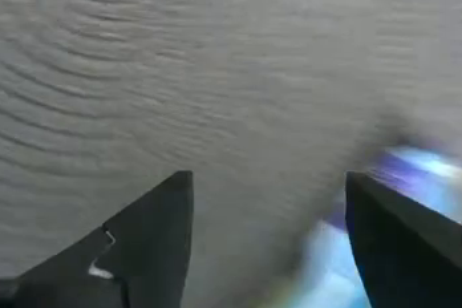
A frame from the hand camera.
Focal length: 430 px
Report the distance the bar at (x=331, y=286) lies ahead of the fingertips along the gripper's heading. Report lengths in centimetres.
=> 2.8 cm
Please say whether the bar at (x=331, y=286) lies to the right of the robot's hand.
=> Yes
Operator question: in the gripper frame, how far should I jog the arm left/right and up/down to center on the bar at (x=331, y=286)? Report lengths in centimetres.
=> 2.6 cm to the right; 5.5 cm down
